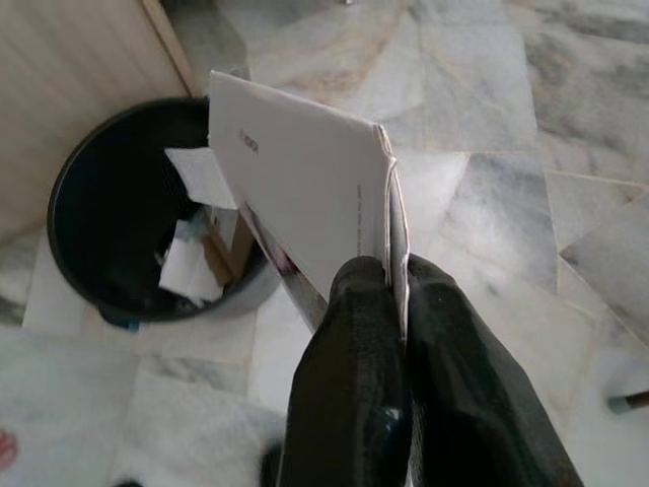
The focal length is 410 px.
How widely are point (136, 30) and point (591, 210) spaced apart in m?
0.853

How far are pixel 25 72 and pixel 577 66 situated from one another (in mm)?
1005

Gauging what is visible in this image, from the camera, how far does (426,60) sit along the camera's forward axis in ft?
2.874

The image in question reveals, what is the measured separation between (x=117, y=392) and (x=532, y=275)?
77.3 cm

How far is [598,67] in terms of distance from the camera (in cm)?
89.6

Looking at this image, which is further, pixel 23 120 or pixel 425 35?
pixel 425 35

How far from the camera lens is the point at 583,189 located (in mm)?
831

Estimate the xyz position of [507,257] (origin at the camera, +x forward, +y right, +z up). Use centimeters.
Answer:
(78.5, 35.4, -3.5)

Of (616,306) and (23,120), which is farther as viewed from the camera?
(616,306)

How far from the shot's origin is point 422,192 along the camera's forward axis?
31.73 inches

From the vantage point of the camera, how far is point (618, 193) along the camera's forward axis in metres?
0.836

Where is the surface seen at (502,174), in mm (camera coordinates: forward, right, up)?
(827, 363, 130)

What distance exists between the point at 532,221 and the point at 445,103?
296mm

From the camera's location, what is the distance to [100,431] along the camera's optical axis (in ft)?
2.236

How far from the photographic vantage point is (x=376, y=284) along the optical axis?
0.074m

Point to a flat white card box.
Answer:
[305, 187]

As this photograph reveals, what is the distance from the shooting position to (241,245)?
677 millimetres

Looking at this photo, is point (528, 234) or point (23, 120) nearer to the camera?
point (23, 120)
